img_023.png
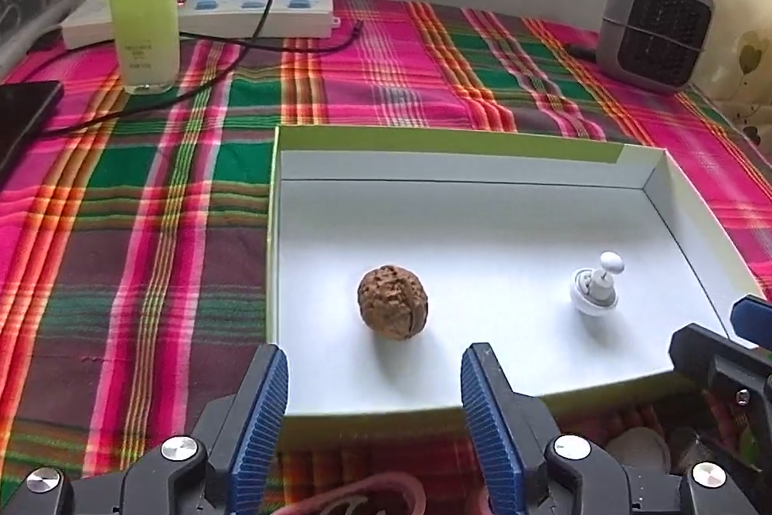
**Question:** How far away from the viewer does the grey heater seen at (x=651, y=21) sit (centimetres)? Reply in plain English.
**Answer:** The camera is 36.7 cm from the grey heater seen at (x=651, y=21).

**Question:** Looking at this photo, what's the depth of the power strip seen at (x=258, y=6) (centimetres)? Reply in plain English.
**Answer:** Approximately 36.8 cm.

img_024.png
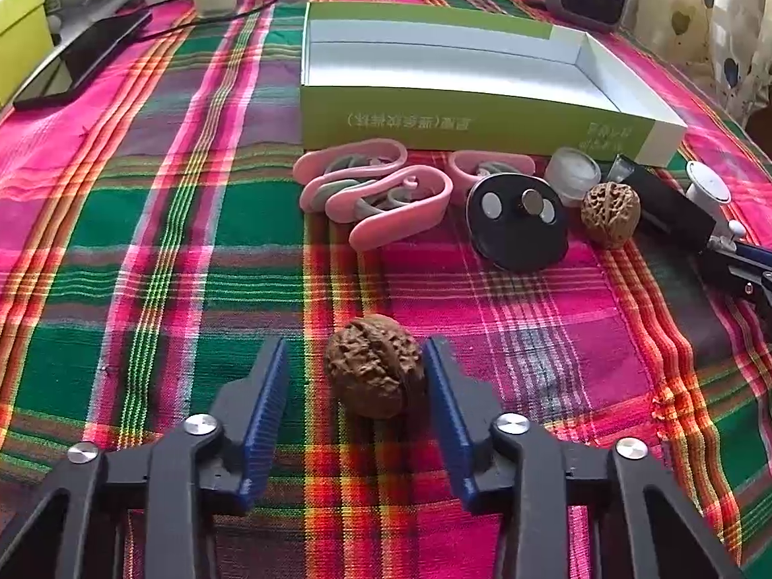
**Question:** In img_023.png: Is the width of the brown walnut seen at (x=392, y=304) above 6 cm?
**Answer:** No

